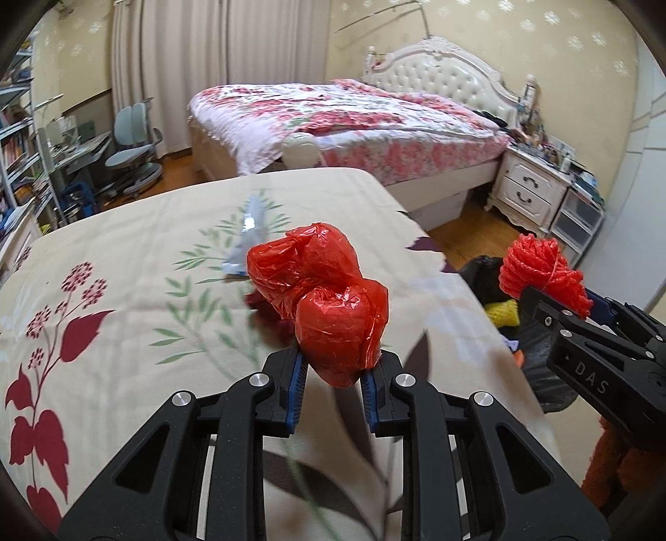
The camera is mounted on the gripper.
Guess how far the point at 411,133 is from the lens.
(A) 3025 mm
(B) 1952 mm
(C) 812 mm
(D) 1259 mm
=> (C)
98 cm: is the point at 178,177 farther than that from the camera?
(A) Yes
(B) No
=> (A)
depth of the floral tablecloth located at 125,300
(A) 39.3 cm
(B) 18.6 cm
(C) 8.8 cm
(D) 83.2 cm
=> (B)
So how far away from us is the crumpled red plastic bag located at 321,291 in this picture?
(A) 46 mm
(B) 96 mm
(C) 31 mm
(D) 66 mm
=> (B)
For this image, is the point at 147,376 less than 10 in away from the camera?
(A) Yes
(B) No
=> (A)
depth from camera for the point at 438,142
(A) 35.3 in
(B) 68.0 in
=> (A)
